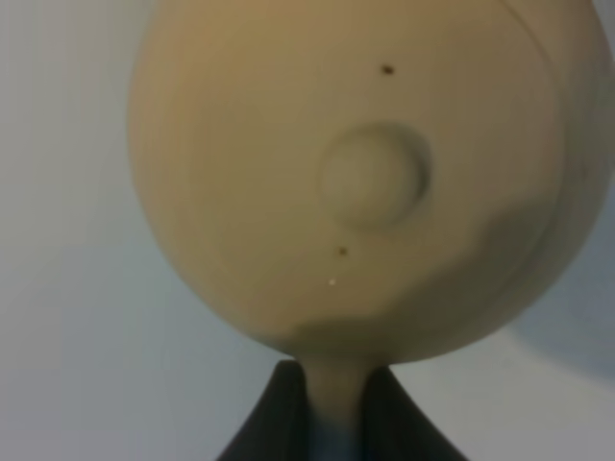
Hey, which is nearer the camera, the spot at pixel column 82, row 119 or the spot at pixel column 378, row 390? -> the spot at pixel column 378, row 390
Hey, which is nearer the camera, the spot at pixel column 86, row 87 or the spot at pixel column 281, row 374? -> the spot at pixel column 281, row 374
the depth at the spot at pixel column 46, row 79? -> about 29.2 centimeters
Find the distance between the spot at pixel column 138, row 325 and the camera. -> about 30.7 centimeters
Given 41 centimeters, is the spot at pixel column 24, row 417 nearer the camera than that? Write 1 for yes and 0 for no. -> 1
So how far is the spot at pixel column 82, row 119 from the spot at pixel column 46, row 79? -> about 2.8 centimeters
I'd like to know the distance between the spot at pixel column 281, row 374 and the spot at pixel column 138, row 325. -> about 21.4 centimeters
